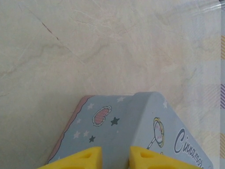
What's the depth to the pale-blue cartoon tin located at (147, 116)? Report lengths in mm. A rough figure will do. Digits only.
99
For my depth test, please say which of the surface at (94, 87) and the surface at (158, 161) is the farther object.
surface at (94, 87)
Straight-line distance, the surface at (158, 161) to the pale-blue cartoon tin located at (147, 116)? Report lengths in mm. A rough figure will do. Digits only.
31
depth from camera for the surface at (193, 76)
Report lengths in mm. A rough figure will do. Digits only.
376
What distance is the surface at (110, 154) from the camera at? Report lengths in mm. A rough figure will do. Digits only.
91
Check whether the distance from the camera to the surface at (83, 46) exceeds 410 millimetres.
no
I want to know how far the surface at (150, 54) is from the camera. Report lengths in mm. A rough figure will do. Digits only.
250
